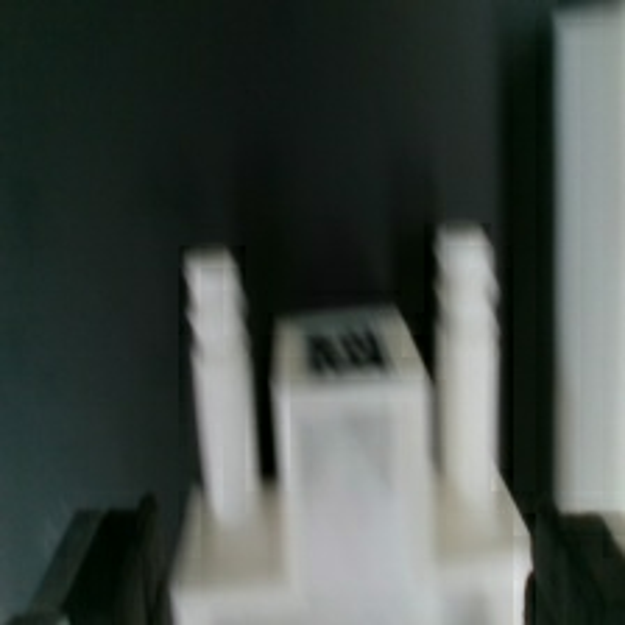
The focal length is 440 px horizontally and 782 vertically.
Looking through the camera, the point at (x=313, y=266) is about 5.5 in away.
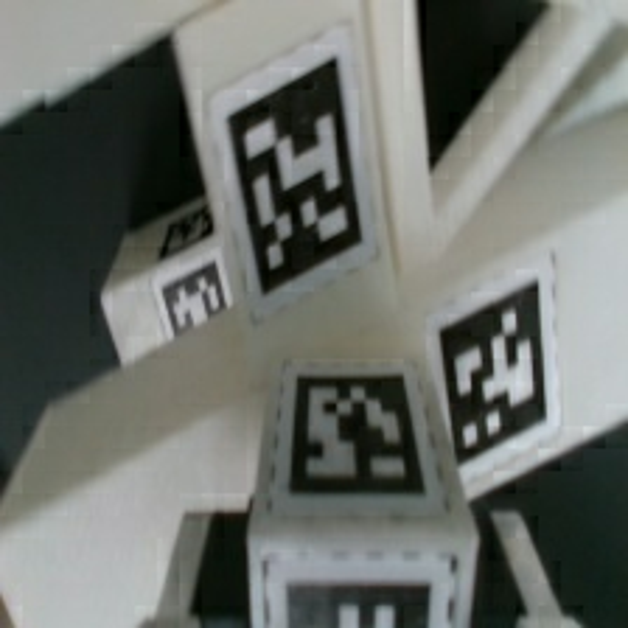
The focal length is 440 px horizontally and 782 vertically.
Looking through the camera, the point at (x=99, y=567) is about 3.7 in away.
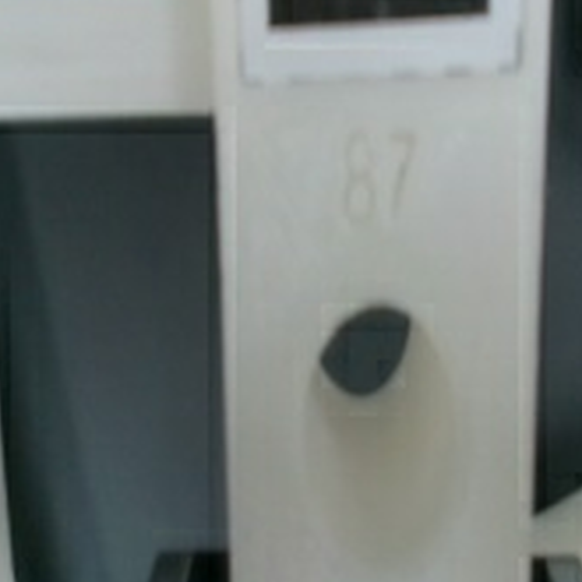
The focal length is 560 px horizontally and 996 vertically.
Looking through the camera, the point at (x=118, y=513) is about 7.9 in away.
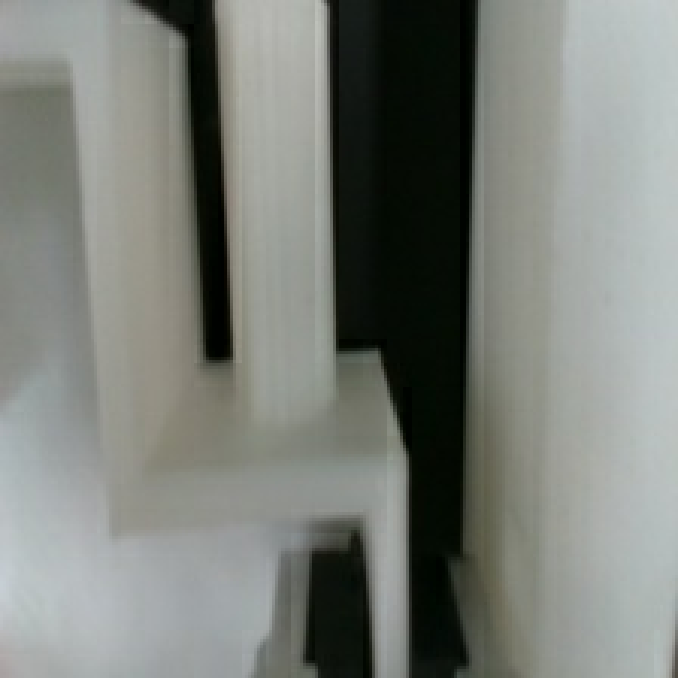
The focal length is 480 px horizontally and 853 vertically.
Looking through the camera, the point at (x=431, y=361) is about 3.3 in away.
